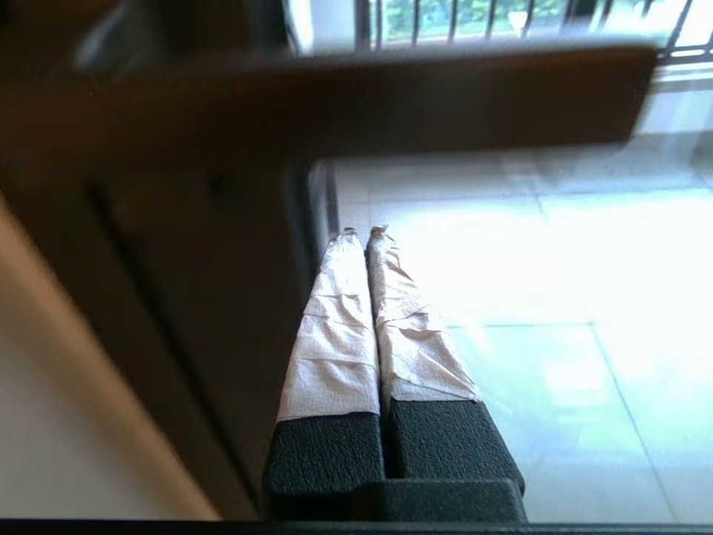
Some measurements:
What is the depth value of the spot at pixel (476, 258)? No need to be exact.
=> 1.6 m
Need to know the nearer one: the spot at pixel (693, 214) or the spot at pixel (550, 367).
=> the spot at pixel (550, 367)
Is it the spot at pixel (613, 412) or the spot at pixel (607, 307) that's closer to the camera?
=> the spot at pixel (613, 412)
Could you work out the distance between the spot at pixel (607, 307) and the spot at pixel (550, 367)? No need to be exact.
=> 0.3 m
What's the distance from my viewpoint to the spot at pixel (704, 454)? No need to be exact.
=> 1.2 m
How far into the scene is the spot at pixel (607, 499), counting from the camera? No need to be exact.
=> 1.1 m
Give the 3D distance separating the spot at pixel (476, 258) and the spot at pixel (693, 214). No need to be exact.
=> 0.8 m
